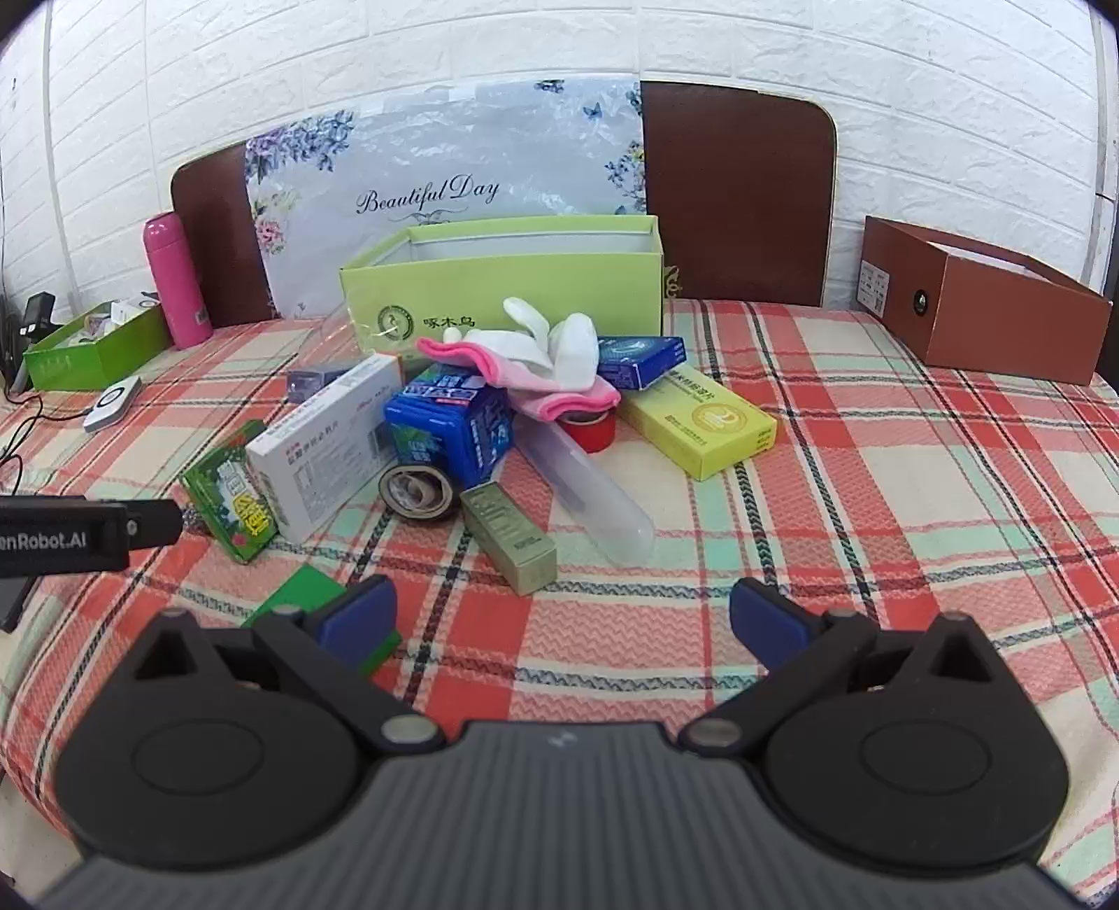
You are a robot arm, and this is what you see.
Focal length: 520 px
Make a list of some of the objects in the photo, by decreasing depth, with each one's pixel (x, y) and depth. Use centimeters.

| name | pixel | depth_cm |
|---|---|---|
| pink bottle | [172, 269] | 52.6 |
| green box | [423, 281] | 40.9 |
| pink and white glove | [547, 374] | 34.3 |
| blue box | [626, 362] | 32.7 |
| tape roll | [593, 432] | 32.5 |
| yellow box | [702, 426] | 31.3 |
| tape roll | [415, 492] | 28.4 |
| blue box | [447, 418] | 27.2 |
| white medicine box | [307, 465] | 25.4 |
| clear plastic tube | [619, 527] | 25.3 |
| green box | [219, 484] | 23.0 |
| small olive green box | [522, 554] | 22.9 |

